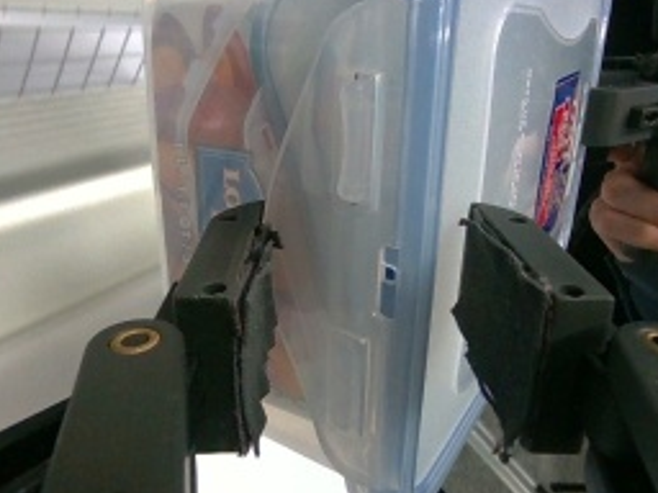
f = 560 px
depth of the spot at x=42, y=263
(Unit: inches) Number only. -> 11.7
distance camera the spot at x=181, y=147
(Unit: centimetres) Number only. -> 14.1
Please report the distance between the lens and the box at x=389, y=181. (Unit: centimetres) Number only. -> 9.8
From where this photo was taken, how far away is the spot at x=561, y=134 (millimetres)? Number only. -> 220
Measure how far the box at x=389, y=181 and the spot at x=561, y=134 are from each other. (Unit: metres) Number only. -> 0.150
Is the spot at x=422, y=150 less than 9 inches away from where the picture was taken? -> yes
